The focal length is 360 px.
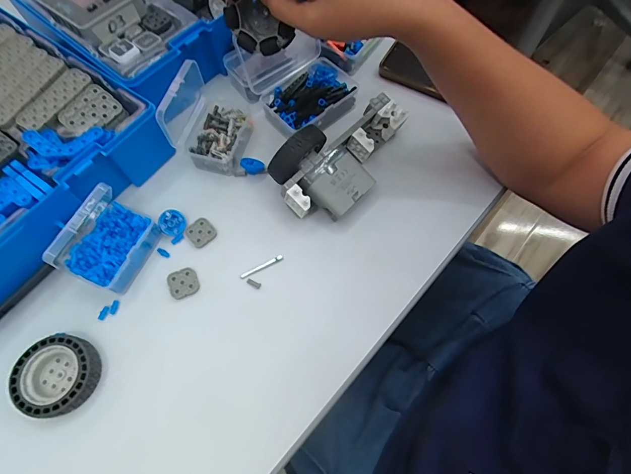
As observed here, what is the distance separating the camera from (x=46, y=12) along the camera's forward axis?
382 mm

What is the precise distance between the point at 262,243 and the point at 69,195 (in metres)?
0.170

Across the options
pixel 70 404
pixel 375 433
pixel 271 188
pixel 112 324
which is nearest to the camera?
pixel 70 404

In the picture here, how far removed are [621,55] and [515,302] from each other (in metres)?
1.162

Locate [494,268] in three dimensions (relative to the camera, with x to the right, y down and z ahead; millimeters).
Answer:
(234, 41, 473)

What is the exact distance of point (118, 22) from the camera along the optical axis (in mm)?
382

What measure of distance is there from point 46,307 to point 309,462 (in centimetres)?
33.4

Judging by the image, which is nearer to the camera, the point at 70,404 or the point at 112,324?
the point at 70,404

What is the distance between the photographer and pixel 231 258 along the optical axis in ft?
1.121

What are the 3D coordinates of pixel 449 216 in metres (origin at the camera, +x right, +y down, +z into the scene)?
(0.131, -0.020, 0.355)

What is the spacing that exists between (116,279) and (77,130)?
0.467 feet

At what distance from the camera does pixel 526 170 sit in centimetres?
32.2

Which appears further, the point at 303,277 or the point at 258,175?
the point at 258,175

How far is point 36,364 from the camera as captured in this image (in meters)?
0.291

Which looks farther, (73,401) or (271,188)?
(271,188)

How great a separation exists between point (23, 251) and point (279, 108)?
0.869 ft

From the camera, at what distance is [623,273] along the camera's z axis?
0.228 meters

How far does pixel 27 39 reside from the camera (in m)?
0.367

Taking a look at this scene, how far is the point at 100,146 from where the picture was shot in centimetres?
31.4

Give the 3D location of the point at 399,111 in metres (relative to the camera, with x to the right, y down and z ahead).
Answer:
(0.085, -0.126, 0.365)

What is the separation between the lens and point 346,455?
409mm

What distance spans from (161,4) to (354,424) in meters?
0.513

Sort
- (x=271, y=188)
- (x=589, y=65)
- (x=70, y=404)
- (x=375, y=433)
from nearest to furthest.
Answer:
(x=70, y=404), (x=271, y=188), (x=375, y=433), (x=589, y=65)
